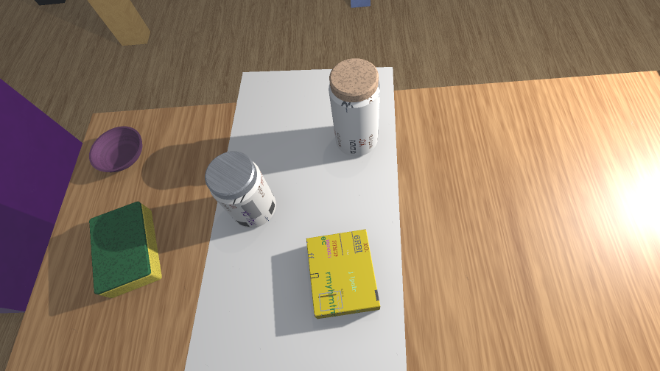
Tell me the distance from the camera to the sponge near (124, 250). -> ~0.452 meters.
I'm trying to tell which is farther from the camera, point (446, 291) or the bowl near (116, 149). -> The bowl near (116, 149).
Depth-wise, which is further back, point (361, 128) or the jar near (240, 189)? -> Point (361, 128).
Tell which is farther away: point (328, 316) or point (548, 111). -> Point (548, 111).
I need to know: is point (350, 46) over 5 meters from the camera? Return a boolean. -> False
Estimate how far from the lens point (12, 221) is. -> ~1.352 meters.
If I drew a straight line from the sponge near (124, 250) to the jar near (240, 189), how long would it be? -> ~0.186 meters.
